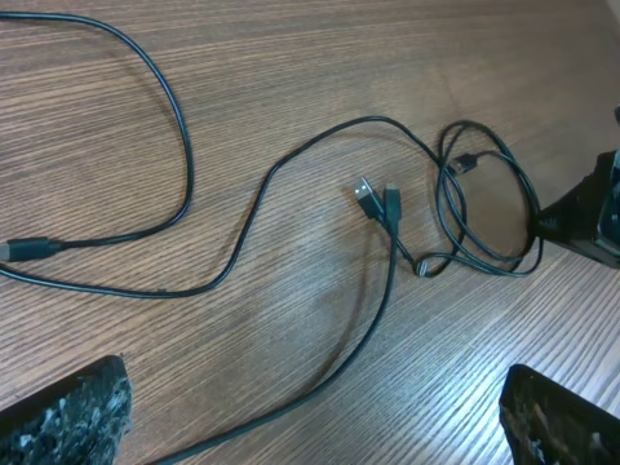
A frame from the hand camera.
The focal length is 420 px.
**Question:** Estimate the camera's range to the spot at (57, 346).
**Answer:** 19.5 centimetres

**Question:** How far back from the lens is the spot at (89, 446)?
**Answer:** 8.2 centimetres

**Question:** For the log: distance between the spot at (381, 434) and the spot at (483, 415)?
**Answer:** 9.4 centimetres

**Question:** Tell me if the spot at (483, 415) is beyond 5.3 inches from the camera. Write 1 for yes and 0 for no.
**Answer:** 1

